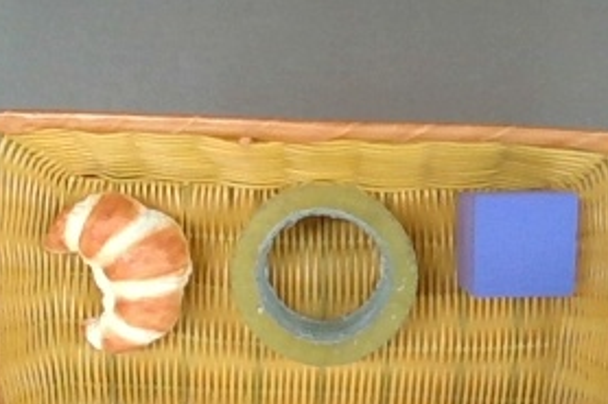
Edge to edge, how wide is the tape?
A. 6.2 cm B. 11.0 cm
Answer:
B
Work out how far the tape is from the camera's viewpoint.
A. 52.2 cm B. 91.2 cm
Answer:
A
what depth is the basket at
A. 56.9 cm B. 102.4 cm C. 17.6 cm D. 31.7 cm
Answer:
A
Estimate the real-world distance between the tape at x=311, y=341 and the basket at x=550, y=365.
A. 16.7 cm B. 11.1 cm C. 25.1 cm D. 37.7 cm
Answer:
A
